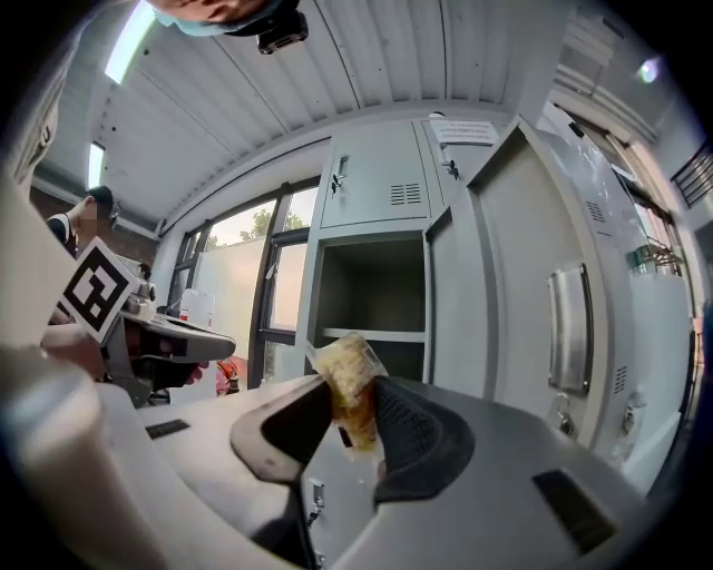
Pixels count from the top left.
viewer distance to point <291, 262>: 1336 mm
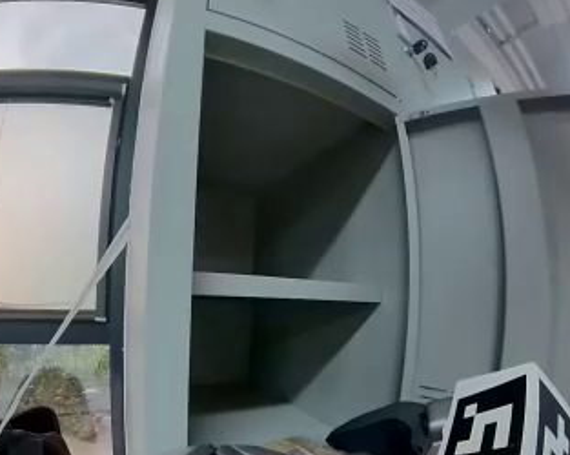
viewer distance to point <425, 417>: 168 mm
